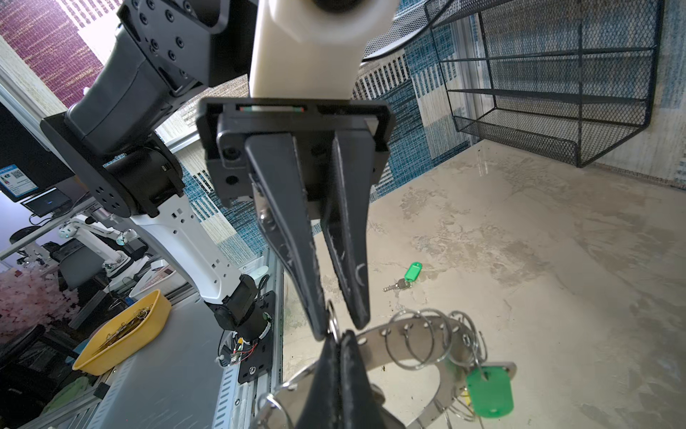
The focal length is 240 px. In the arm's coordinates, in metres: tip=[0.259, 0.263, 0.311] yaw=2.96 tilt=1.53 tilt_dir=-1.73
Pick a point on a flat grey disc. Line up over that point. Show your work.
Flat grey disc: pixel (371, 336)
Spot straight below the gripper: below the picture
Gap right in the picture ~ 0.012 m
Gap up in the picture ~ 0.007 m
Picture right, in the arm's axes = (cos(yaw), sin(yaw)) = (cos(2.96), sin(2.96)) = (-0.984, 0.181)
Picture up, in the arm's axes = (-sin(yaw), cos(yaw)) = (-0.181, -0.984)
Move = gap right * picture right + gap up * picture up = 0.012 * (-0.984, 0.181) + 0.007 * (-0.181, -0.984) = (-0.013, -0.005) m
New position = tip + move = (0.259, 0.263) + (-0.013, -0.005) = (0.246, 0.258) m
Length of the move = sqrt((-0.013)**2 + (-0.005)**2) = 0.014 m
Lined up to begin with (within 0.02 m)? 0.014 < 0.02, so yes
